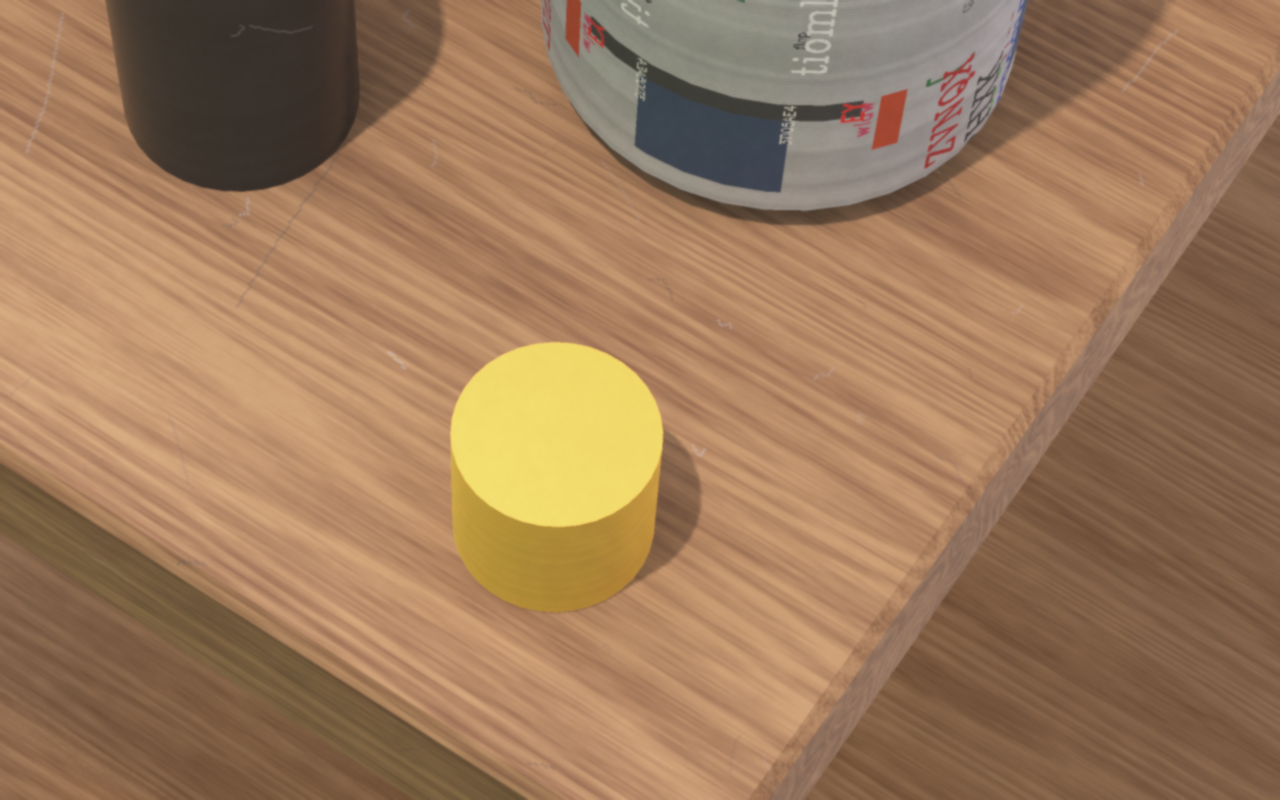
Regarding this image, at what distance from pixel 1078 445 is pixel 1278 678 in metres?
0.138

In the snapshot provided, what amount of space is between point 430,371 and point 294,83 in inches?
1.81

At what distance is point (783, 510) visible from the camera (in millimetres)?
451

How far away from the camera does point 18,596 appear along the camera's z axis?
4.466 ft

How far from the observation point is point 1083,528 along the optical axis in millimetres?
1400

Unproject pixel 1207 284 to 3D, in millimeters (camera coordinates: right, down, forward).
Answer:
(263, -54, 1467)

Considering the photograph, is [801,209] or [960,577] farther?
[960,577]

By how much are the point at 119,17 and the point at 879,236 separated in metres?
0.117

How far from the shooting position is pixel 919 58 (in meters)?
0.444

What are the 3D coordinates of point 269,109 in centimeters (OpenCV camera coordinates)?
(-5.4, -4.2, 45.8)

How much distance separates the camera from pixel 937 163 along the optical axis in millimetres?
474

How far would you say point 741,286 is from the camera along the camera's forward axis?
47.0 centimetres

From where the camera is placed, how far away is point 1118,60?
49.4cm

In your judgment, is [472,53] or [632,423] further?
[472,53]

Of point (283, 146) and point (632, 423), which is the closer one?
point (632, 423)

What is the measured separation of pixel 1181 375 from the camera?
144.2cm

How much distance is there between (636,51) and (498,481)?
0.069 meters
